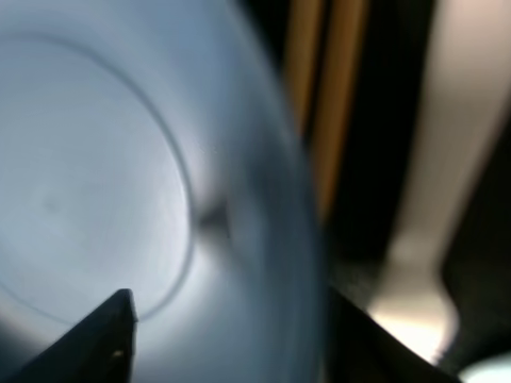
To get my fingers lined up with the bowl at x=67, y=182, which way and how far do I move sideways?
(A) right: 5.6 cm (B) left: 5.6 cm
(B) left: 5.6 cm
Compute the up-down displacement of the bowl at x=67, y=182 from the gripper's pointing axis in the tool frame.
(A) down: 2.2 cm (B) up: 2.2 cm
(B) up: 2.2 cm
Robot, how far forward along the gripper's pointing direction is the bowl at x=67, y=182 from your fingertips?
(A) 1.1 cm (B) 2.2 cm (C) 4.3 cm
(C) 4.3 cm
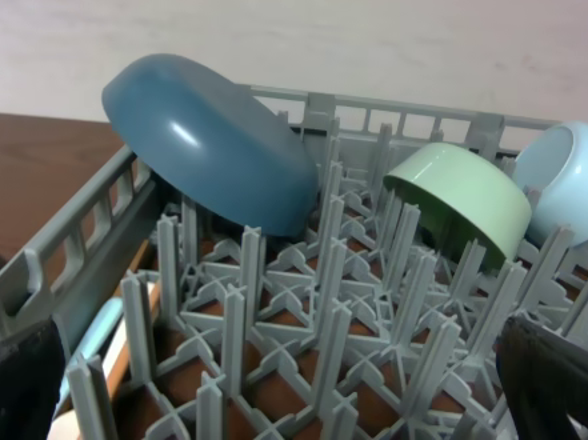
To get my fingers lined up with the dark blue plate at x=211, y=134, which way and how far do I move sideways?
(A) right: 4.5 cm (B) left: 4.5 cm
(B) left: 4.5 cm
Robot, how far forward along the gripper's pointing direction is the dark blue plate from your fingertips?
(A) 20.3 cm (B) 9.7 cm
(A) 20.3 cm
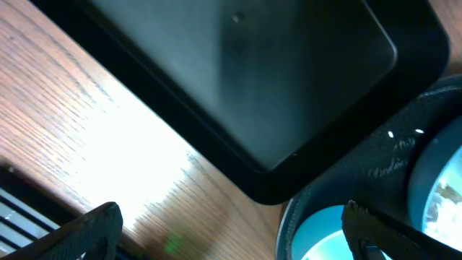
To get my fingers lined up with the black bin at x=238, y=72, which way and how far do I move sideways? Give it in centimeters.
Right: 0.6 cm.
Robot, how far forward along the gripper's pointing direction is the black bin at x=238, y=72 from your fingertips?
(A) 13.2 cm (B) 2.9 cm (C) 28.2 cm (D) 6.2 cm
(A) 13.2 cm
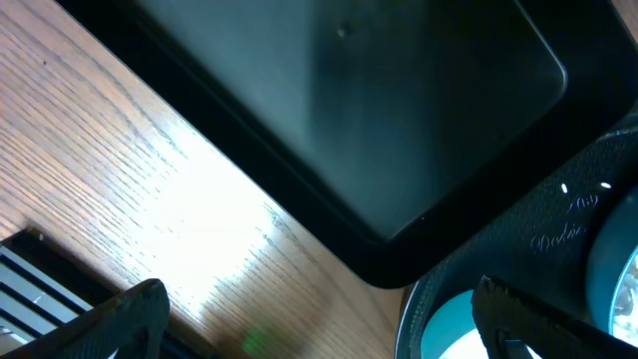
To get my fingers lined up with the tray at x=349, y=111, which way and how far do I move sideways? Give it in centimeters.
Right: 1.8 cm.
Robot, how far forward along the gripper's pointing direction is the tray at x=349, y=111 from your fingertips?
(A) 4.9 cm (B) 8.1 cm (C) 13.2 cm (D) 21.5 cm
(C) 13.2 cm
